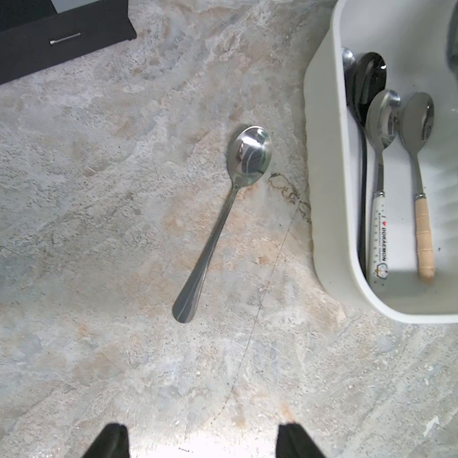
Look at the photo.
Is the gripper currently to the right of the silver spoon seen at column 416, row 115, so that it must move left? no
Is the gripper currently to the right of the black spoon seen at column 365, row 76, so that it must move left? no
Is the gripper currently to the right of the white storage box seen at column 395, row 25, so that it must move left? no
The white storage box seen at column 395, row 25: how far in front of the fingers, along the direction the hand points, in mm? 264
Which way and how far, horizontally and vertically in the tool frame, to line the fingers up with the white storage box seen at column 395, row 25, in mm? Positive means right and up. 169, 146
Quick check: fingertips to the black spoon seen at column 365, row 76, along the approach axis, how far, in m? 0.262
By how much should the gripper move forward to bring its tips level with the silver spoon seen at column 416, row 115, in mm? 259
